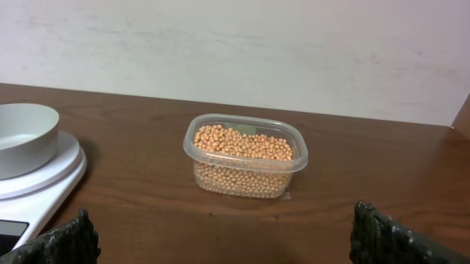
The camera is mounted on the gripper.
Operator: Give me the side offset to the white scale at (10,205), measured from the fingertips. Answer in centimetres.
Robot: 22.4 centimetres left.
Operator: Looking at the gripper, is the bowl at (10,130) off to its left or its right?
Robot: Left.
